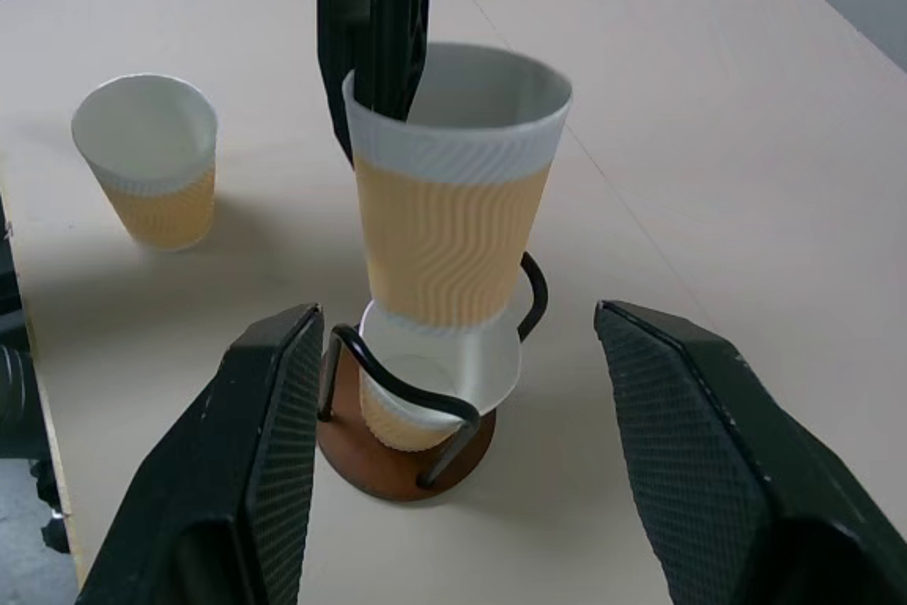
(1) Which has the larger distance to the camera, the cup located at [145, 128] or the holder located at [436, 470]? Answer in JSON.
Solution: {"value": "cup"}
